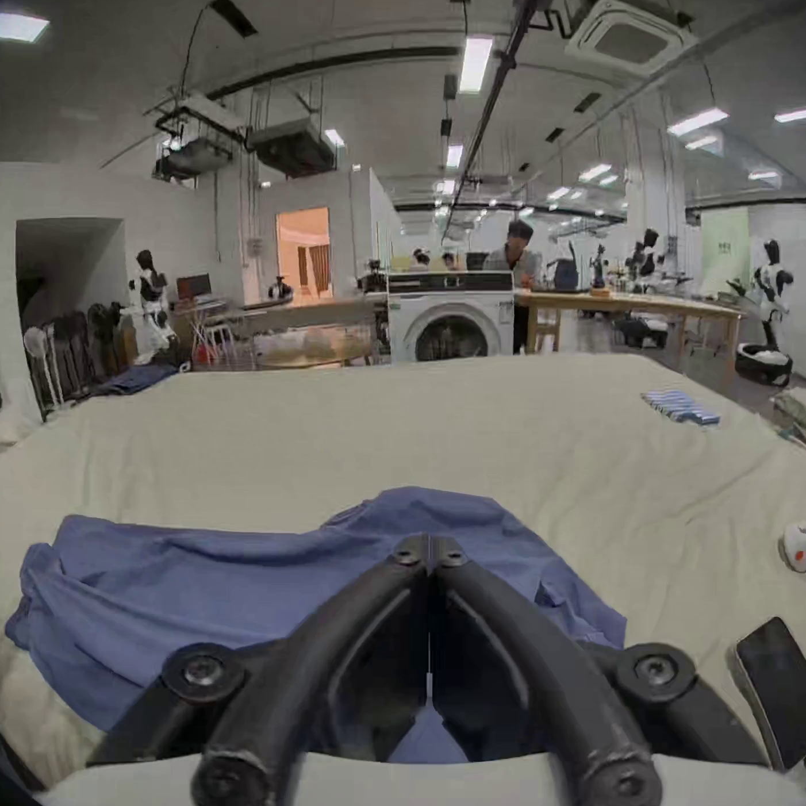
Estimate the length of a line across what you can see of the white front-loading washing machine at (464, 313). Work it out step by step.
Physical size ≈ 57.8 cm
Edge pixels: (388, 317), (513, 312)
Size in pixels = sqrt((513 - 388)^2 + (317 - 312)^2) = 125 px
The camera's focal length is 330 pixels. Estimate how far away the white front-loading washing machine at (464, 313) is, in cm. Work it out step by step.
Distance from the camera = focal length * physical size / size in pixels = 330 * 57.8 / 125 = 152.6 cm
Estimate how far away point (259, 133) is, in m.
3.67
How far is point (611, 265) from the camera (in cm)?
584.9
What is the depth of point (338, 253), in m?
5.82
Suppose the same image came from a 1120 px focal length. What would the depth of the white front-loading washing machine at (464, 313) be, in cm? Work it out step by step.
Distance from the camera = focal length * physical size / size in pixels = 1120 * 57.8 / 125 = 517.9 cm
